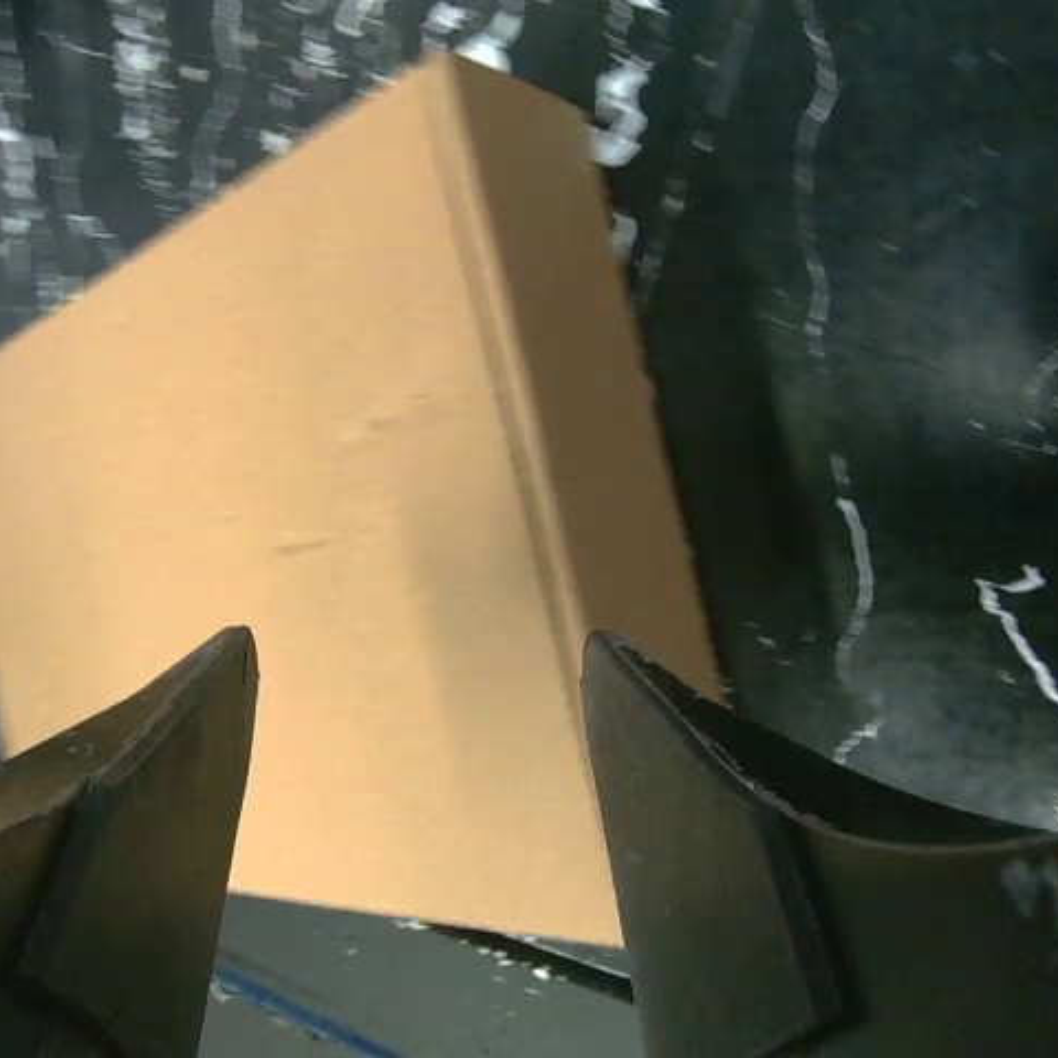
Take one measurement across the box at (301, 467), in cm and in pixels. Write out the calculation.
Actual size ≈ 17.9 cm
Opposite edges: (234, 188), (410, 915)
Size in pixels = sqrt((410 - 234)^2 + (915 - 188)^2) = 748 px
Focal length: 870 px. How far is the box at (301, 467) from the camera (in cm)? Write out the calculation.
Distance = focal length * actual size / size in pixels = 870 * 17.9 / 748 = 20.8 cm
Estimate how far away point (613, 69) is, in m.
0.207
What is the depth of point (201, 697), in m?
0.112
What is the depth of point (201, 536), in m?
0.233
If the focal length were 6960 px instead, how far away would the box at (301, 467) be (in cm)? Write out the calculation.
Distance = focal length * actual size / size in pixels = 6960 * 17.9 / 748 = 166.6 cm
